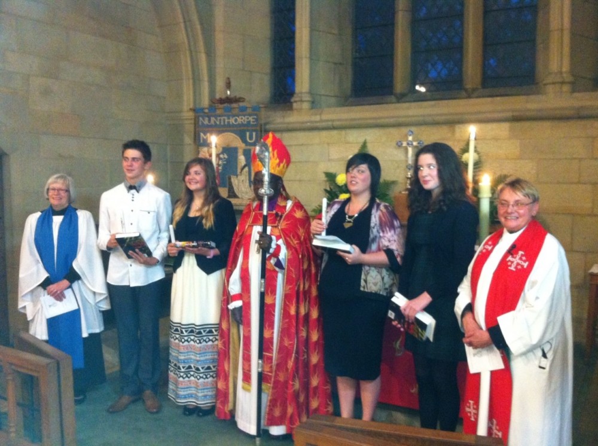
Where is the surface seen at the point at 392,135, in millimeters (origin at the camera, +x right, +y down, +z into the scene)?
(843, -789, 5645)

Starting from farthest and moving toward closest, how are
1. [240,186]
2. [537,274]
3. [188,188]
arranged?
[240,186] > [188,188] > [537,274]

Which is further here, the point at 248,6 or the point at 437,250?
the point at 248,6

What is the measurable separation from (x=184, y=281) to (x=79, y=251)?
0.71 m

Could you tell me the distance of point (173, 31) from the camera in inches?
247

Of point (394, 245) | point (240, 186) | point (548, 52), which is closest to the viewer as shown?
point (394, 245)

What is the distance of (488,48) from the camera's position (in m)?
5.73

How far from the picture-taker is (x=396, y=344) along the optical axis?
330 centimetres

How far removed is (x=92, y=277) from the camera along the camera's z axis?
3.79 meters

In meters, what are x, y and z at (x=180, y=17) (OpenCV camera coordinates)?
(-1.17, -2.04, 6.20)

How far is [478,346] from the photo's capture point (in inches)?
96.8

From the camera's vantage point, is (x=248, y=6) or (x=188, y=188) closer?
(x=188, y=188)

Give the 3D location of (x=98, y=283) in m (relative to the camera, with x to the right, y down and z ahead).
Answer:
(-1.22, 0.37, 3.81)

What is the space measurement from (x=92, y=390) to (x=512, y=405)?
2.68 metres

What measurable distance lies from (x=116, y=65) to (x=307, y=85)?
180 centimetres

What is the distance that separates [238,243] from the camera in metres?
3.36

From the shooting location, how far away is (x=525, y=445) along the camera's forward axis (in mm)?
2373

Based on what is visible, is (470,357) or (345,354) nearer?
(470,357)

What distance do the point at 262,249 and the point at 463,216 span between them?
0.97 meters

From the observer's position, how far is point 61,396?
7.98 ft

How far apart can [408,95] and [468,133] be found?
105cm

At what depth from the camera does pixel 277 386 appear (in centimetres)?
321

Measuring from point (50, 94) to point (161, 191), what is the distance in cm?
212
